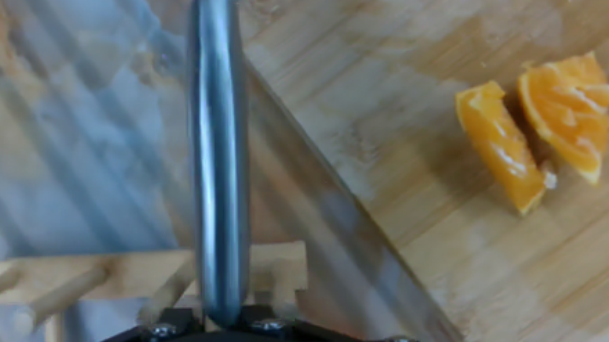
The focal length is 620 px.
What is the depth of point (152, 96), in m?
0.313
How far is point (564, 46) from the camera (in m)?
0.283
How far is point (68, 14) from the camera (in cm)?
31.8
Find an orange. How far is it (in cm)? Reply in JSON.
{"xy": [496, 135], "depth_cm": 26.5}
